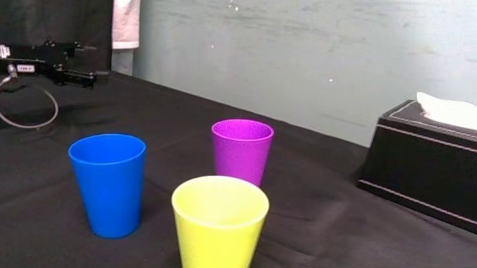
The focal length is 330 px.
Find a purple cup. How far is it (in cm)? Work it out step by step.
Location: (241, 149)
Endpoints: (213, 142), (267, 156)
Size in the image = sqrt((267 - 213)**2 + (156 - 142)**2) = 56 px
True size ~ 5.6 cm
Depth = focal length * true size / size in the image = 330 * 5.6 / 56 = 33.0 cm
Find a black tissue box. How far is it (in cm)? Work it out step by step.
Location: (428, 171)
Endpoints: (414, 209), (455, 101)
Size in the image = sqrt((455 - 414)**2 + (209 - 101)**2) = 116 px
True size ~ 13.4 cm
Depth = focal length * true size / size in the image = 330 * 13.4 / 116 = 38.1 cm
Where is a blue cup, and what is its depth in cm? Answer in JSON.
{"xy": [109, 183], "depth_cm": 26.3}
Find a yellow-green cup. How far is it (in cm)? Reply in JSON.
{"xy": [220, 239], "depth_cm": 19.5}
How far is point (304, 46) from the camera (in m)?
0.823
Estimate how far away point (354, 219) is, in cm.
35.2
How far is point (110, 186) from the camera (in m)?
0.265
